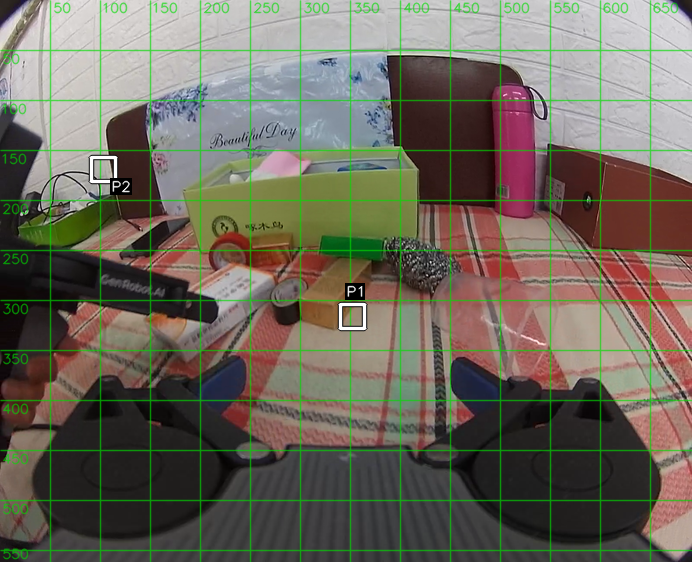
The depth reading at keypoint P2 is 60.8 cm.
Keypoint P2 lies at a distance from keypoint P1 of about 77.7 cm.
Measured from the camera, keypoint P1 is 26.3 cm away.
